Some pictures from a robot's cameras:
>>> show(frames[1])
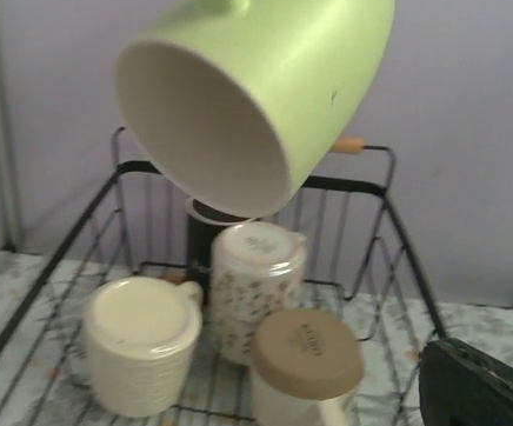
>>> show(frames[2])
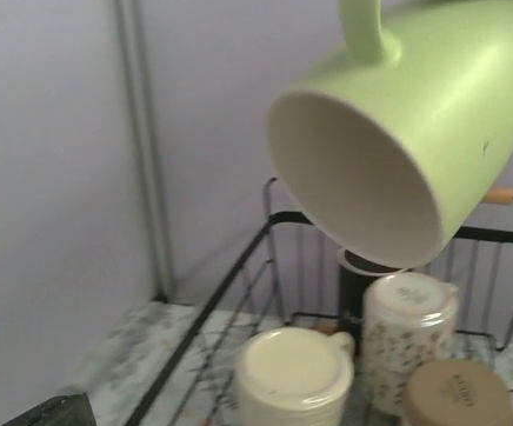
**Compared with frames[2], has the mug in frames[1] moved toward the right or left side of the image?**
Left.

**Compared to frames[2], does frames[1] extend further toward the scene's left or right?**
Right.

